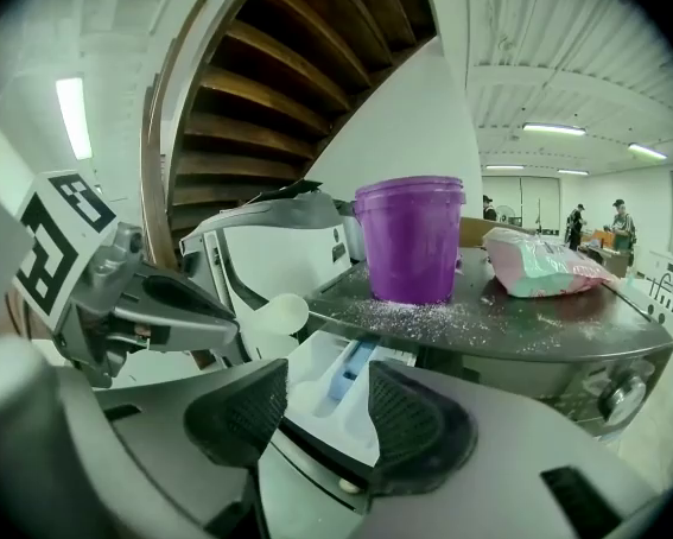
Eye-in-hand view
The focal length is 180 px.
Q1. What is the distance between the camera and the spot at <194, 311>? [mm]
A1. 124 mm

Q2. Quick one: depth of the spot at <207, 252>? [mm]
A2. 540 mm

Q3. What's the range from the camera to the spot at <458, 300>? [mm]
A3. 232 mm

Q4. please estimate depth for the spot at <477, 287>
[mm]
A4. 261 mm

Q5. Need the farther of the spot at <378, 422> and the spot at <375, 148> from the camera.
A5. The spot at <375, 148>

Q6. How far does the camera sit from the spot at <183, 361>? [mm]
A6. 1254 mm

